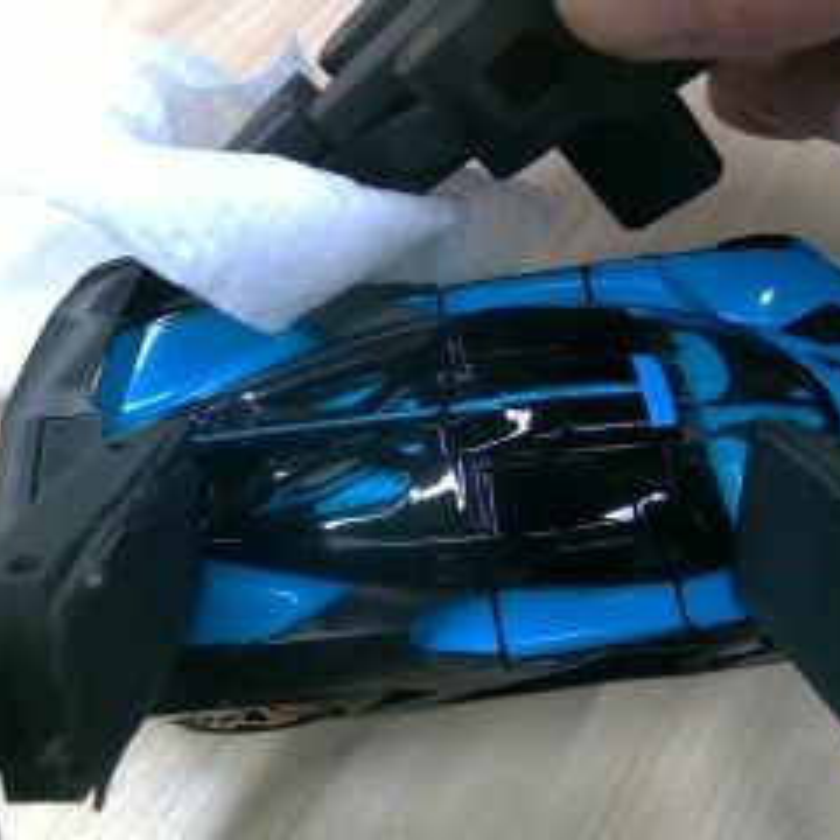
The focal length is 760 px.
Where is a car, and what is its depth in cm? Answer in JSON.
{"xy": [474, 442], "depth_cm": 9.7}
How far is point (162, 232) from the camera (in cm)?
10.1
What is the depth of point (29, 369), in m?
0.11
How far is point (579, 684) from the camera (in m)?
0.11
